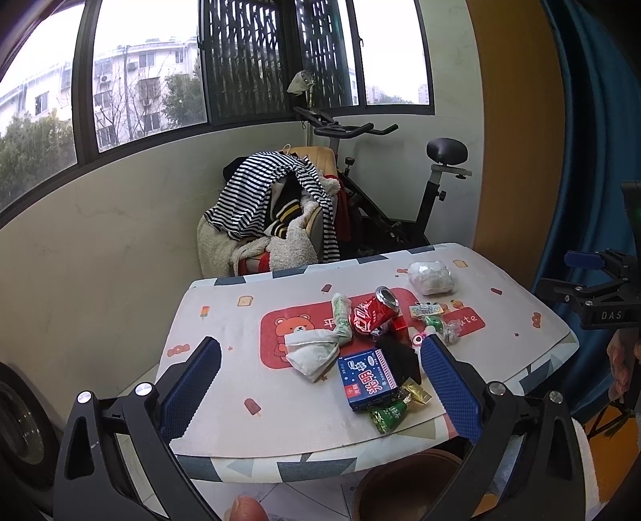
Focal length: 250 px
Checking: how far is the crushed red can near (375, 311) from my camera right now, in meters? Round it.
0.49 m

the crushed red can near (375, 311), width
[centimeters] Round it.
10 cm

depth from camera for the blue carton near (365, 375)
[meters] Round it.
0.37 m

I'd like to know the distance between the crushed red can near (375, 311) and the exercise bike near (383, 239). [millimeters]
890 mm

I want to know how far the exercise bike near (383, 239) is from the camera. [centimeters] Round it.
131 cm

